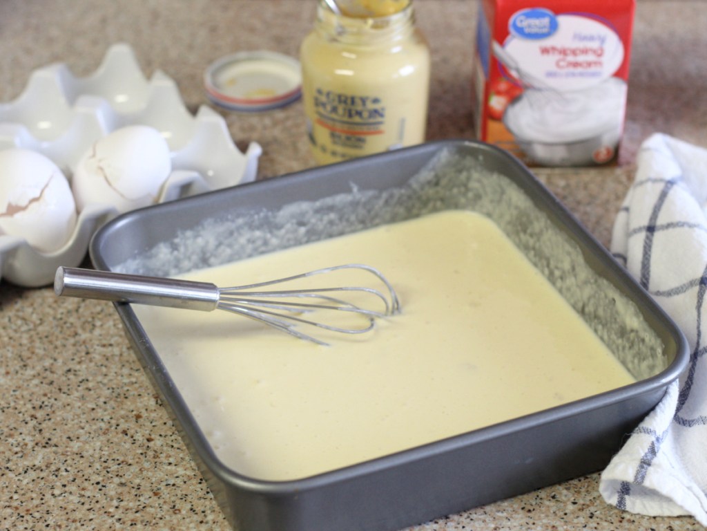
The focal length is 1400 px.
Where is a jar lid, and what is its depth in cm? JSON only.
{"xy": [254, 81], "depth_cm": 83.9}
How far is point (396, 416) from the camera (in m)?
0.592
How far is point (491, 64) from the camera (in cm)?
71.1
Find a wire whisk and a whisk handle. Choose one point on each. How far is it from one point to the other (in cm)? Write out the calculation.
Wire whisk: pixel (246, 297), depth: about 64.2 cm
Whisk handle: pixel (136, 290), depth: about 58.4 cm
Difference across the image: about 4.2 cm
Depth difference = 64.2 - 58.4 = 5.8 cm
Total distance = sqrt(difference across the image^2 + depth difference^2) = sqrt(4.2^2 + 5.8^2) = 7.2 cm
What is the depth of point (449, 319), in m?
0.644
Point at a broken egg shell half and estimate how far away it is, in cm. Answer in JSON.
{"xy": [123, 169], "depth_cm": 67.8}
